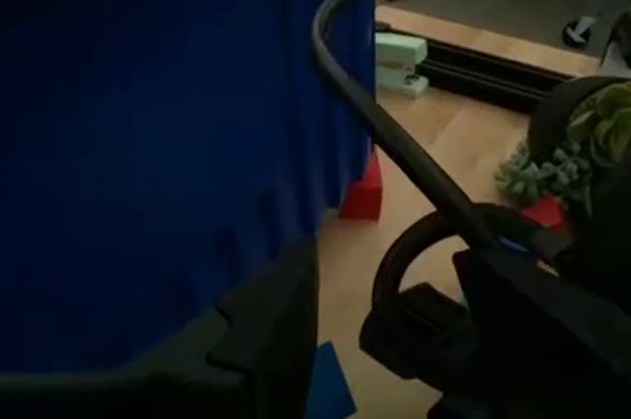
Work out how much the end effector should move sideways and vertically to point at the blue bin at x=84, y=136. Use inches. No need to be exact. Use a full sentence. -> Aligning the claw with the blue bin in the end effector's frame takes 3 inches left and 0 inches up.
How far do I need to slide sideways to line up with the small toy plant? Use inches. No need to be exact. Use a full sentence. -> To line the gripper up with the small toy plant, it needs to move 7 inches right.
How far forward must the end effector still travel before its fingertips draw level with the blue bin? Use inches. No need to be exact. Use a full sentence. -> Depth-wise, along the approach, the blue bin lies in front of the fingers by 2 inches.
